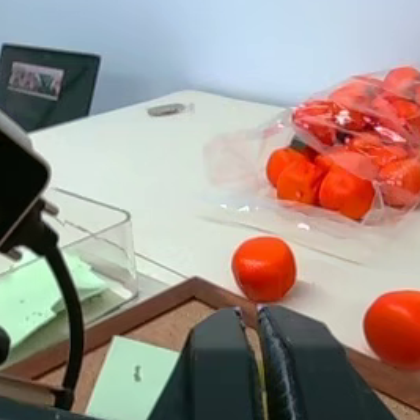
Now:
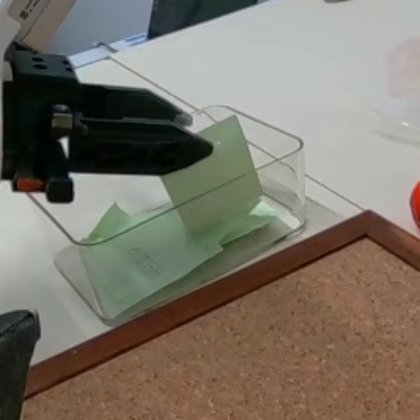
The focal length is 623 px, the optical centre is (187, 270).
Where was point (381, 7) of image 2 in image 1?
[199, 119]
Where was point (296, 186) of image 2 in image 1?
[127, 263]
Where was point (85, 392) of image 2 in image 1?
out of view
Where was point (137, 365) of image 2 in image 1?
out of view
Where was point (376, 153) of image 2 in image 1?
[200, 232]
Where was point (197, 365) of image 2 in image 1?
out of view
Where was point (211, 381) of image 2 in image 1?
out of view
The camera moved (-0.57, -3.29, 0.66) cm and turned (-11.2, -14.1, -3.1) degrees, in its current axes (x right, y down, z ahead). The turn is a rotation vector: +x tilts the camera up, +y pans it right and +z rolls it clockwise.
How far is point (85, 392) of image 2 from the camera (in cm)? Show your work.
In image 1: out of view, so can't triangulate
Estimated depth ~ 28.8 cm
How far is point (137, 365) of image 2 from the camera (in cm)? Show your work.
In image 1: out of view, so can't triangulate
Estimated depth ~ 29.6 cm
